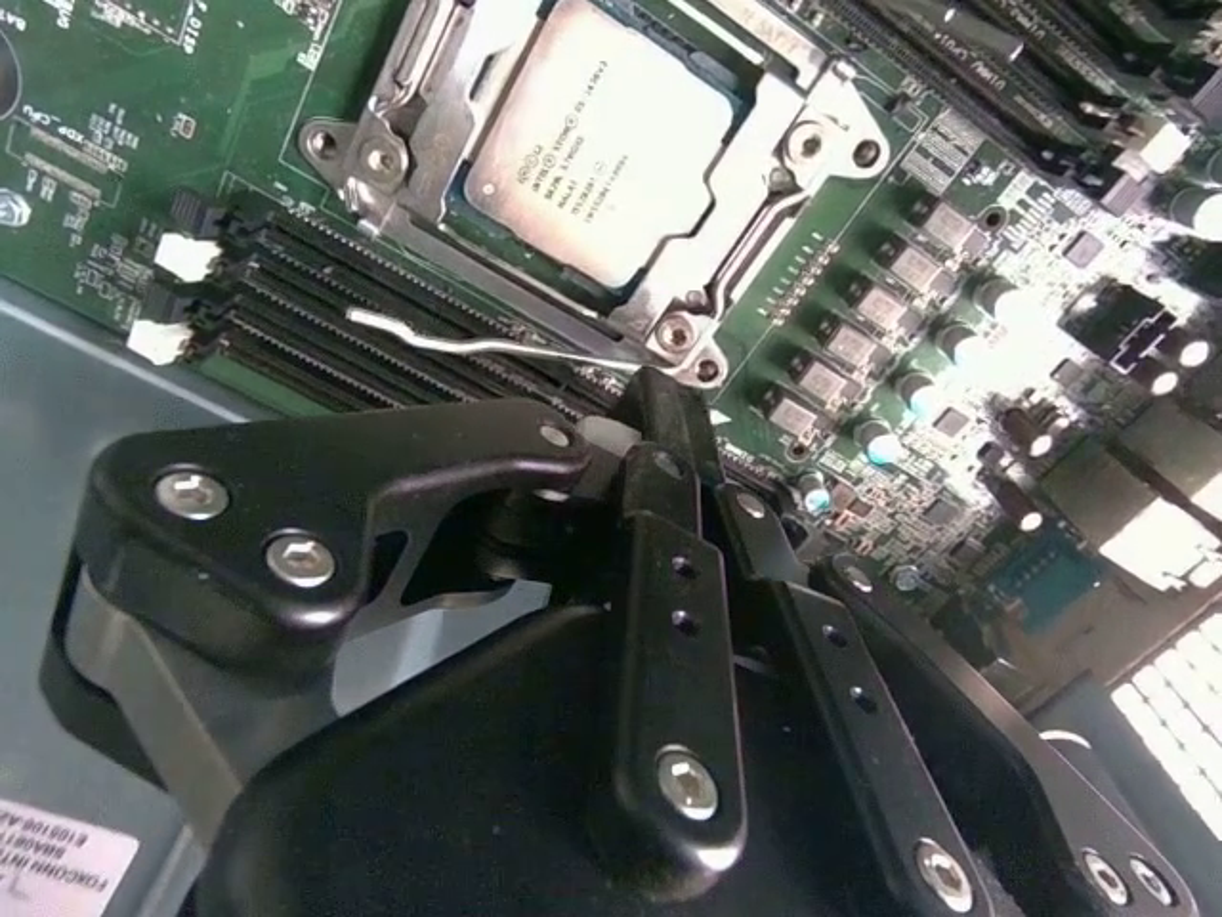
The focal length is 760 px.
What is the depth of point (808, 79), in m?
0.147
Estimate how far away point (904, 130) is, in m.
0.153
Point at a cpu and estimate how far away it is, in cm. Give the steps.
Pixel: (610, 142)
Opposite edges: (544, 252), (665, 51)
Apparent size = sqrt((665 - 544)^2 + (252 - 51)^2) = 235 px
True size ≈ 4.4 cm
Depth = focal length * true size / apparent size = 760 * 4.4 / 235 = 14.2 cm
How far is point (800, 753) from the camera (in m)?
0.079
